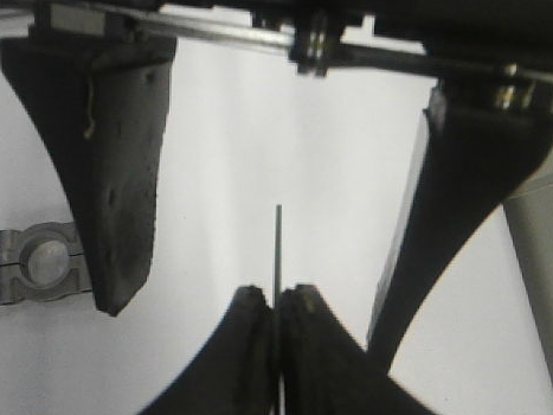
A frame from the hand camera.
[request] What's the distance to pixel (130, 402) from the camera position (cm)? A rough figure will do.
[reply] 29 cm
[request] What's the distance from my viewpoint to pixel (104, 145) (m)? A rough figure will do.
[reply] 0.13 m
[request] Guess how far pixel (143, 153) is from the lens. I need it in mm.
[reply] 152 mm
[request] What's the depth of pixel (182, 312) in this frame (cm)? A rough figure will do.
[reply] 30 cm
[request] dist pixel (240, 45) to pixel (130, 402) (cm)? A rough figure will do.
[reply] 22 cm
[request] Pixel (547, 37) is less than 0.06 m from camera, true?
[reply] no
